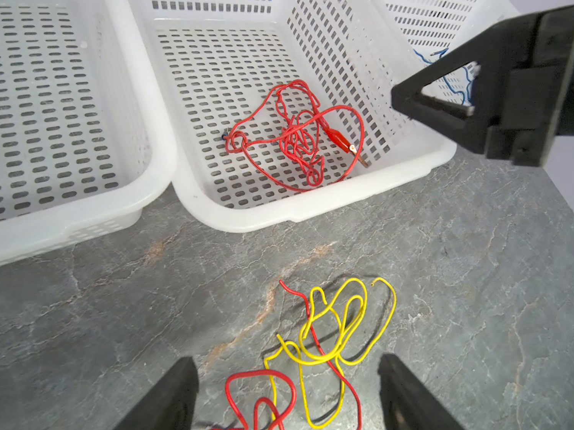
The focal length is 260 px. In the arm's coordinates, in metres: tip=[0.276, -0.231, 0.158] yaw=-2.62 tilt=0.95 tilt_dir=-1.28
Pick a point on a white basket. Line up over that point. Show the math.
White basket: pixel (38, 125)
Going straight down, the gripper lands at: (228, 366)
Gap right in the image ≈ -0.187 m
Gap up in the image ≈ 0.185 m
Image right, in the arm's axes = (cos(yaw), sin(yaw)) = (cos(-2.62), sin(-2.62)) = (-0.867, -0.498)
Image up, in the arm's axes = (-sin(yaw), cos(yaw)) = (0.498, -0.867)
Move = gap right · image right + gap up · image up = -0.187 · (-0.867, -0.498) + 0.185 · (0.498, -0.867) = (0.254, -0.067) m
Goal = tip + move = (0.276, -0.231) + (0.254, -0.067) = (0.530, -0.298) m
Length of the move = √(0.254² + (-0.067)²) = 0.263 m
Lined up before the move (within 0.02 m)? 0.263 ≥ 0.02, so no
